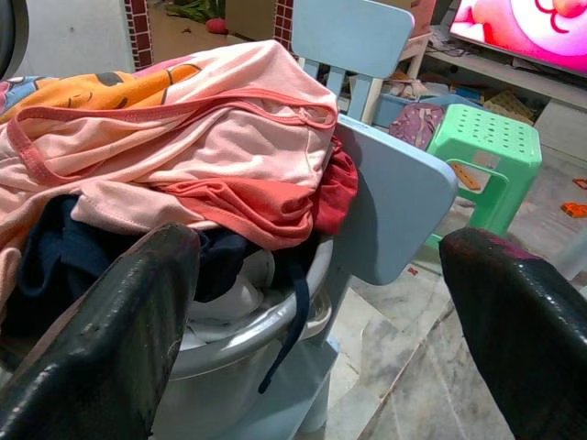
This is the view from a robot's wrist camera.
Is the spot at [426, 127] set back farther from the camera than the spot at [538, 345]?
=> yep
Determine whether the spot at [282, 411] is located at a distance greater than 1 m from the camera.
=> nope
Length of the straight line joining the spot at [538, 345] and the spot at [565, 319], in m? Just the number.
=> 0.007
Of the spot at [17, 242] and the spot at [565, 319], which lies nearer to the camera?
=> spot at [565, 319]
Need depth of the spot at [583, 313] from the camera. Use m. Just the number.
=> 0.061
